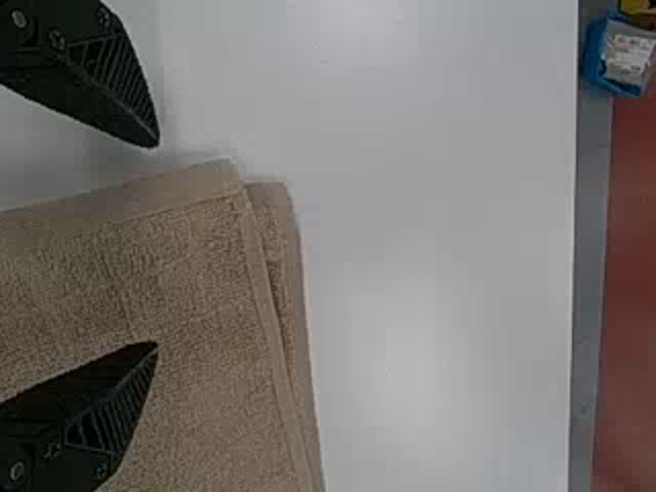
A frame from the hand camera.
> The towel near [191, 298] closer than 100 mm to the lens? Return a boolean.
False
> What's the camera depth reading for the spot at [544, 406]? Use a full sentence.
The camera depth at the spot at [544, 406] is 380 mm.
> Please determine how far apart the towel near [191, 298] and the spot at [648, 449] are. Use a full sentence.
The Euclidean distance from the towel near [191, 298] to the spot at [648, 449] measures 3208 mm.
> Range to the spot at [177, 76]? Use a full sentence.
The camera depth at the spot at [177, 76] is 189 mm.
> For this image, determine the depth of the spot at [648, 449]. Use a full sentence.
In this image, the depth of the spot at [648, 449] is roughly 2521 mm.
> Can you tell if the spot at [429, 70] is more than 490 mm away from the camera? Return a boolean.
False
